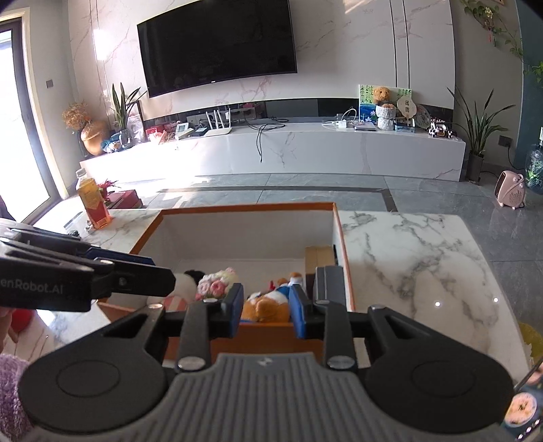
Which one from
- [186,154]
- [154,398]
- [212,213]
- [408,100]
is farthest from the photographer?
[186,154]

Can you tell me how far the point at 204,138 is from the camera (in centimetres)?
177.5

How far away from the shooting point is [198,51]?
1.50 m

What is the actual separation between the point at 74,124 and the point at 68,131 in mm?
248

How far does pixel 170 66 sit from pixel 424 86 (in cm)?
194.9

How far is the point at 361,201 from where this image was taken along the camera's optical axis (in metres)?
1.45

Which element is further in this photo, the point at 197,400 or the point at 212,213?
the point at 212,213

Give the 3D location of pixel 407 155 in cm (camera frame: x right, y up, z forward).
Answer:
(96.3, 51.0, 152.9)

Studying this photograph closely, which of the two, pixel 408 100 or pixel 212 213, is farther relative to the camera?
pixel 408 100

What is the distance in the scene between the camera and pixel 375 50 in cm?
135.8

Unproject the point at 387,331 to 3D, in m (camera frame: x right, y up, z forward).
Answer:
(0.037, -0.032, 0.068)

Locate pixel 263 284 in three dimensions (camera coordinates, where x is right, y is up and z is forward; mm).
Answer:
(-9, -91, 416)

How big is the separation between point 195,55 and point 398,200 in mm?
1754

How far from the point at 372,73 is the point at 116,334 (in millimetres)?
1977

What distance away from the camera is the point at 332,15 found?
127.3 cm

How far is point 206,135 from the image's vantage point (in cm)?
178.3

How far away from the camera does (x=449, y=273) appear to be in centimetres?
37.9

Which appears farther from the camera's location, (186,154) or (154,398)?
(186,154)

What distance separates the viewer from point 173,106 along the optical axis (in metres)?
1.90

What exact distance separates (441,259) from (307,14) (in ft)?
5.93

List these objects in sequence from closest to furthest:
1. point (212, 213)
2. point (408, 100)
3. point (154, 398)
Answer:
point (154, 398), point (212, 213), point (408, 100)

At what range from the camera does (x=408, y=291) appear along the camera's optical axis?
369mm

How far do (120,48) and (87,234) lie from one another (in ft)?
6.83
